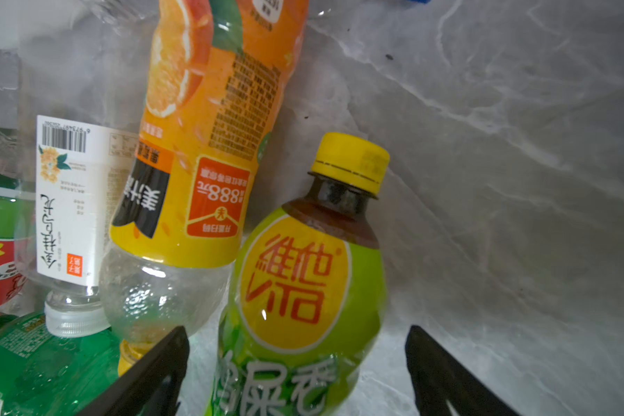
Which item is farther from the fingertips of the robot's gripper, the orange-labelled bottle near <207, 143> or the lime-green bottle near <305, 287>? orange-labelled bottle
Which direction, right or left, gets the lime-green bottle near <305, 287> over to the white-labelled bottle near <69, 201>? left
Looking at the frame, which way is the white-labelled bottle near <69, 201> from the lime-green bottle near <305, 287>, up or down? up
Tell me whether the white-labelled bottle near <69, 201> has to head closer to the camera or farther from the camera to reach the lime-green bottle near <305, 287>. closer
